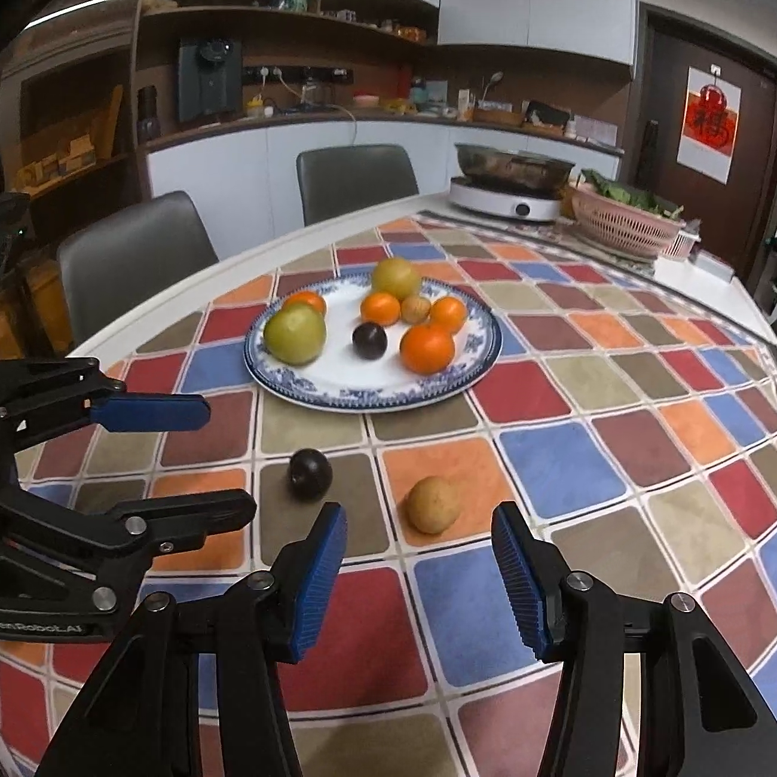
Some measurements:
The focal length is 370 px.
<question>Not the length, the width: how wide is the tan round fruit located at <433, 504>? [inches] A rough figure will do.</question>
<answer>I'd put it at 1 in.</answer>
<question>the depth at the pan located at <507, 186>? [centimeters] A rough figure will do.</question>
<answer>I'd estimate 60 cm.</answer>
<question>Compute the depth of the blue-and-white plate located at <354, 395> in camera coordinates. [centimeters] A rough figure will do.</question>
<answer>The blue-and-white plate located at <354, 395> sits about 24 cm away.</answer>
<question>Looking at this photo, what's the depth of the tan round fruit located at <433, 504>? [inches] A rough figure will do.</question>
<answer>7 in or so.</answer>
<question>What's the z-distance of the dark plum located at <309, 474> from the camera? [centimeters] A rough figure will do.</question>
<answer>Roughly 18 cm from the viewpoint.</answer>
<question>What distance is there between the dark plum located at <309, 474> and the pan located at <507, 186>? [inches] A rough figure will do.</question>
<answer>Around 26 in.</answer>
